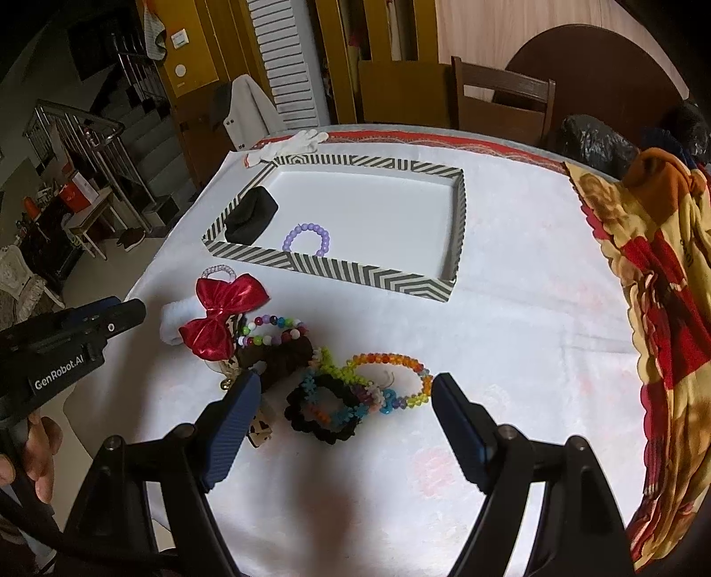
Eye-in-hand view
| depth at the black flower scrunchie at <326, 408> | 228 mm |
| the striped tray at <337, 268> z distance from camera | 286 mm |
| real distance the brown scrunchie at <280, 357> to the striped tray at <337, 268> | 109 mm |
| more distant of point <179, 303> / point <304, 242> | point <304, 242> |
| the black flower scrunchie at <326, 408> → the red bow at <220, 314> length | 145 mm |
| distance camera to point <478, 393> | 218 mm |
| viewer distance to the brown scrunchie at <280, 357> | 244 mm |
